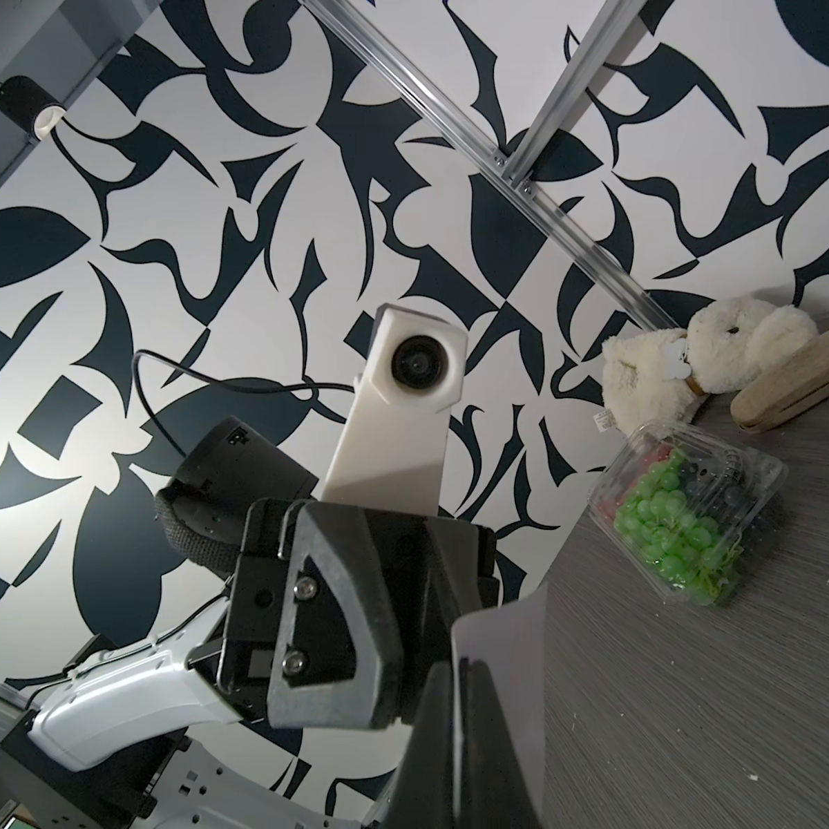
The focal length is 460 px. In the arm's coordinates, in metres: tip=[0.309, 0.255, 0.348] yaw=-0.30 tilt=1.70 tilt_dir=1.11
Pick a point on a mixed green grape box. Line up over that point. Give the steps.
Mixed green grape box: at (685, 517)
Going straight down, the gripper lands at: (520, 723)
Offset right in the picture ≈ 0.039 m
Offset up in the picture ≈ 0.328 m
Picture right, in the arm's axes = (cos(yaw), sin(yaw)) = (cos(-0.30), sin(-0.30)) = (0.955, -0.296)
Picture up, in the arm's axes = (-sin(yaw), cos(yaw)) = (0.296, 0.955)
Move = offset right × picture right + offset up × picture up = 0.039 × (0.955, -0.296) + 0.328 × (0.296, 0.955) = (0.134, 0.302) m
Goal = tip + move = (0.309, 0.255) + (0.134, 0.302) = (0.443, 0.557) m
Length of the move = √(0.134² + 0.302²) = 0.330 m
Lined up before the move (within 0.02 m)? 0.330 ≥ 0.02, so no
